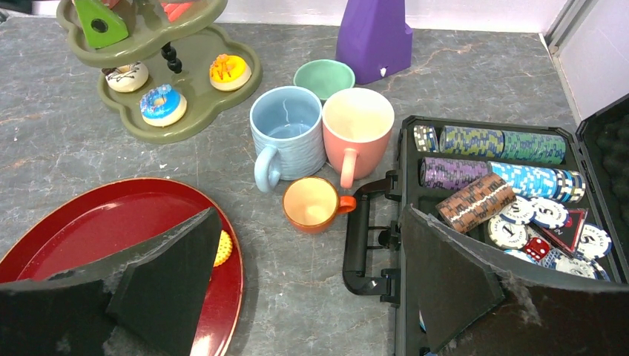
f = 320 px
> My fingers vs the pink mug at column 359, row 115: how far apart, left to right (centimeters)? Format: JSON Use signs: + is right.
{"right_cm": 5.8}
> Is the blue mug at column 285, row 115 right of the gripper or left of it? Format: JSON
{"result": "left"}
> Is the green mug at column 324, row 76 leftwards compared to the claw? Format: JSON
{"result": false}
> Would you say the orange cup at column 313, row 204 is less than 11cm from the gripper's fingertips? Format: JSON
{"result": false}
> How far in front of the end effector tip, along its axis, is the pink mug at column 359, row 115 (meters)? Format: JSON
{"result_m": 0.225}
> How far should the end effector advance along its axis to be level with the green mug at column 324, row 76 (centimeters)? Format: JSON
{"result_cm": 35.2}
